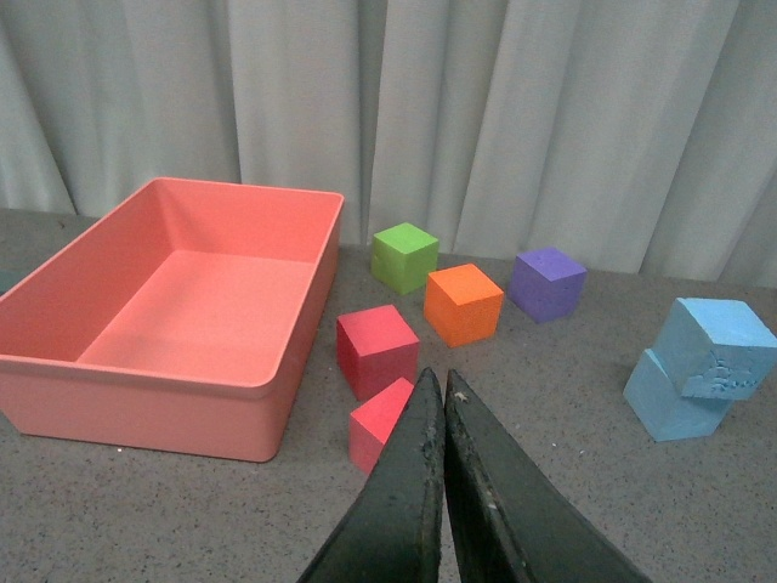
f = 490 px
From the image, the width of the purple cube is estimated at 8.0 cm.
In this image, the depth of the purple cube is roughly 54.5 cm.
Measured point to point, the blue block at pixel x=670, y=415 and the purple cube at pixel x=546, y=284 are 18.6 cm apart.
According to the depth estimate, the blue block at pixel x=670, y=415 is 41.9 cm from the camera.
